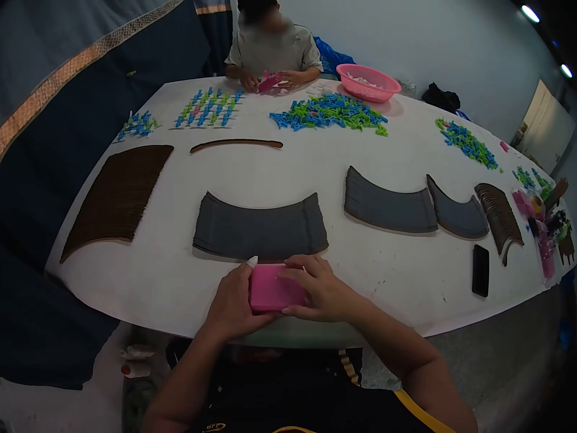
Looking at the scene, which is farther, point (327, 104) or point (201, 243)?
point (327, 104)

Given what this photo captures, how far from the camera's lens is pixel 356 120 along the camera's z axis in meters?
0.782

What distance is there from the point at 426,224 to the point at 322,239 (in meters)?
0.325

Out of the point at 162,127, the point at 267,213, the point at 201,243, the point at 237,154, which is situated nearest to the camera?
the point at 201,243

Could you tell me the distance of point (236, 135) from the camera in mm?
693

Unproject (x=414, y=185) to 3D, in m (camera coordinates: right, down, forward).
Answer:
(0.409, -0.100, 0.624)

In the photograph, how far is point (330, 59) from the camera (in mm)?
1801

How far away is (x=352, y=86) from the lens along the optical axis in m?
0.902

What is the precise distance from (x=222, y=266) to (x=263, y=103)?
69.6cm

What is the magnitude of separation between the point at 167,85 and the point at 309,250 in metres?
1.150

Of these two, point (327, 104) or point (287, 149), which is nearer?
point (287, 149)

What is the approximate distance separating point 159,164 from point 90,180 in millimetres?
301

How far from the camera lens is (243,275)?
370 millimetres

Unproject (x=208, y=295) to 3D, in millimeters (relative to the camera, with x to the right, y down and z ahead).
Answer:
(-165, 165, 418)

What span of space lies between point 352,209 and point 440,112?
1.140m

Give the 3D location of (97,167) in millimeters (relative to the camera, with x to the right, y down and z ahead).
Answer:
(-704, -188, 577)

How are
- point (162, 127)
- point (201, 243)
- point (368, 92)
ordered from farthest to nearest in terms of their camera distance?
1. point (368, 92)
2. point (162, 127)
3. point (201, 243)

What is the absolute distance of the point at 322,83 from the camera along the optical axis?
97.6 cm

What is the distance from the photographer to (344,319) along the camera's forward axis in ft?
1.174

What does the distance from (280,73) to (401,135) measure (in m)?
0.580

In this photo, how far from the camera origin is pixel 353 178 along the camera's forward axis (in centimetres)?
61.3

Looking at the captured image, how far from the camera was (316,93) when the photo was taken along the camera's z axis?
901 mm
